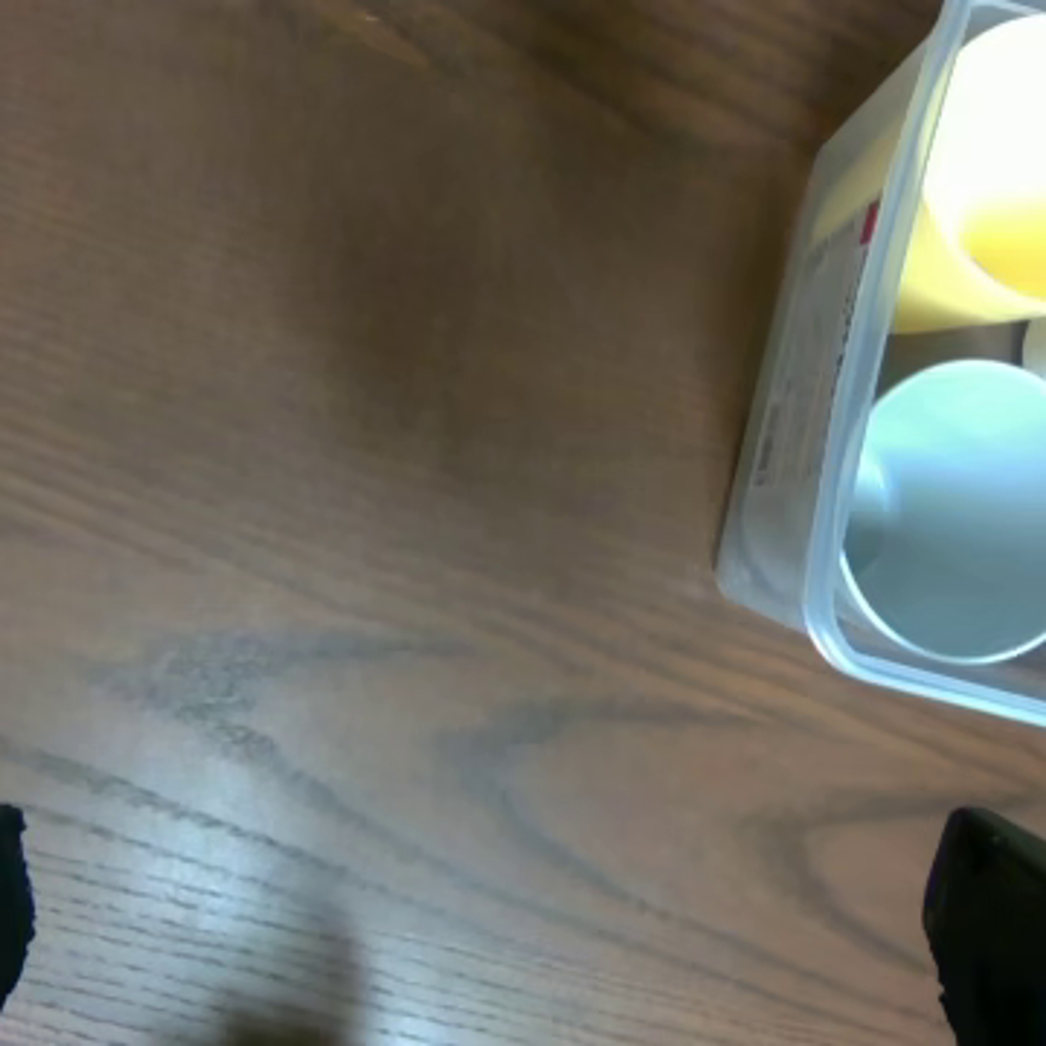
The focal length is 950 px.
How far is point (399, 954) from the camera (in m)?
0.31
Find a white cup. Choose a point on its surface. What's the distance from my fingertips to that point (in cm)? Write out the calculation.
Where the fingertips would meet: at (457, 858), depth ≈ 9.5 cm
White cup: at (977, 524), depth ≈ 27.8 cm
Ahead = object depth - fingertip depth = 27.8 - 9.5 = 18.3 cm
Right of the fingertips ≈ 15.2 cm
Down from the fingertips ≈ -3.4 cm
Total distance = √(ahead² + right² + down²) = √(18.3² + 15.2² + (-3.4)²) = 24.0 cm
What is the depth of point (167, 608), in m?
0.30
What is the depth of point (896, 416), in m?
0.28
